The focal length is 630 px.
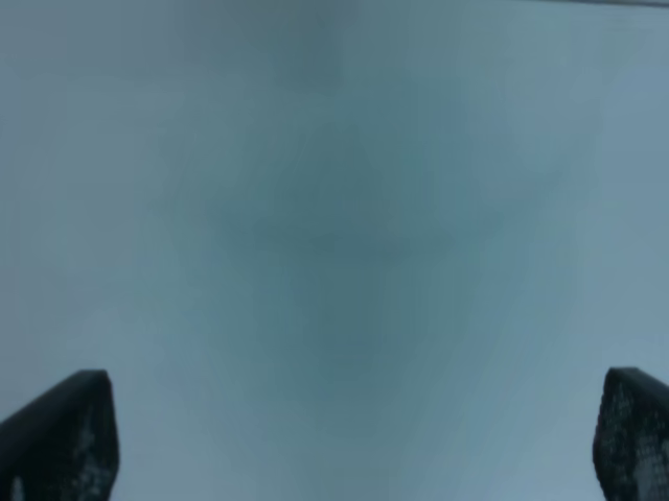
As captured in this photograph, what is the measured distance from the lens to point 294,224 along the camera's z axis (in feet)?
0.945

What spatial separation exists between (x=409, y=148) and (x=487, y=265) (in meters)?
0.064

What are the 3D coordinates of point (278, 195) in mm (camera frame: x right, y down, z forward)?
(-26, -25, 288)

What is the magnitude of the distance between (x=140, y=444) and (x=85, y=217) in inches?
4.13

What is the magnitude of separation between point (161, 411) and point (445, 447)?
129 mm

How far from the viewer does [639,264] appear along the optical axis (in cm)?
29.0

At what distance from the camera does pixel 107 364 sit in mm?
288

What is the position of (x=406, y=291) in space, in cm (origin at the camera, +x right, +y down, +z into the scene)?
(3.1, 1.8, 28.8)

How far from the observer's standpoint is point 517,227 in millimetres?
289

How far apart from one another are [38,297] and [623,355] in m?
0.264

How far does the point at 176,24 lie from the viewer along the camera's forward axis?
28.8 cm

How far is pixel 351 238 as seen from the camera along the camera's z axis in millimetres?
288

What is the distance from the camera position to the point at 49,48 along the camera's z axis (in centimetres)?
28.8

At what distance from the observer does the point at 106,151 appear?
28.8 cm

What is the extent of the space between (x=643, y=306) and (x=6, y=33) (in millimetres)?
311

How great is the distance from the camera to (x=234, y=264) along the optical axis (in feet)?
0.945

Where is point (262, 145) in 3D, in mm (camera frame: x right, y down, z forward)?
(-33, -48, 288)

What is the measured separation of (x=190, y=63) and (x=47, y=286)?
4.69 inches
